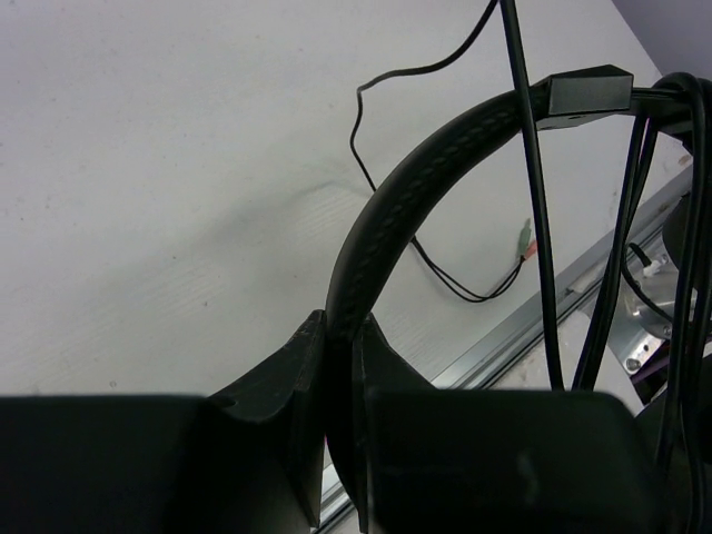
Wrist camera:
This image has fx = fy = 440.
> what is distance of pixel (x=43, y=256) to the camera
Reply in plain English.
12.6 inches.
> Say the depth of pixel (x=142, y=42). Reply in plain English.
It's roughly 14.9 inches from the lens.
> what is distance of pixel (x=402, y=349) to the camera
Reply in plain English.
15.3 inches or so.
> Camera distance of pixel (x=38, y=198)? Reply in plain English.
I'd estimate 12.9 inches.
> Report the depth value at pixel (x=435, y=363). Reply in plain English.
Roughly 15.6 inches from the viewpoint.
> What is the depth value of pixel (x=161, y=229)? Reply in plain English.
13.8 inches.
